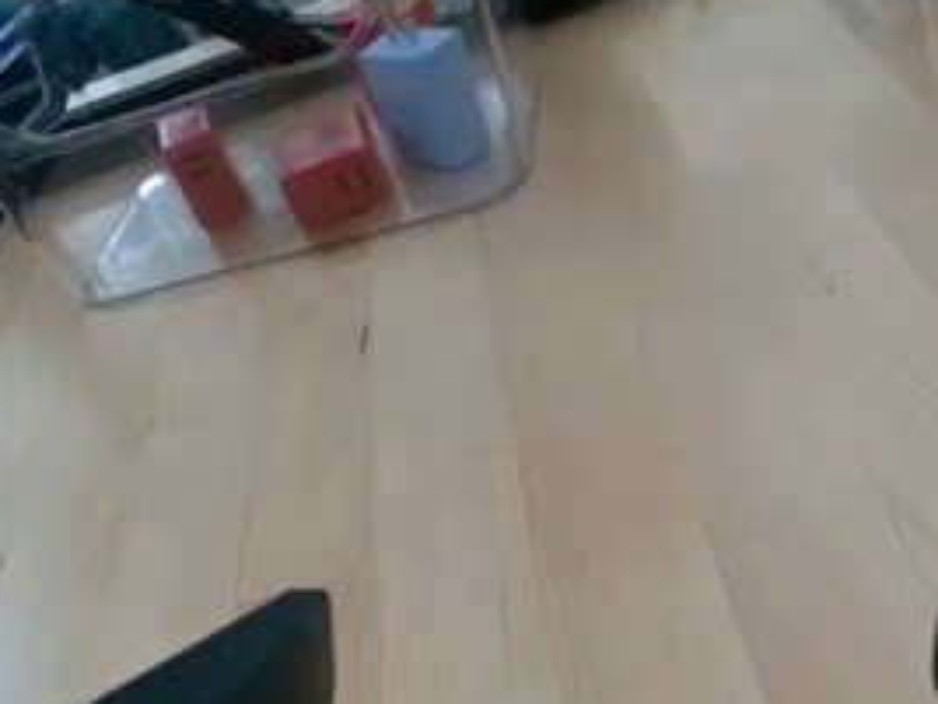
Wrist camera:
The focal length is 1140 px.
1. Does the blue block at (418, 71) measure less than 18mm in width? Answer in JSON.
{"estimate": false}
2. In camera-relative terms, what left/right, up/down and forward/back movement carries the blue block at (418, 71) to the position of the red block at (330, 166)? I need it in mm. Positive means right and up and forward. Answer in JSON.
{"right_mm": -40, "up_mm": -36, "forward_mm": 16}
3. Is the red block at (330, 166) under 90mm across? Answer in JSON.
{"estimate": true}
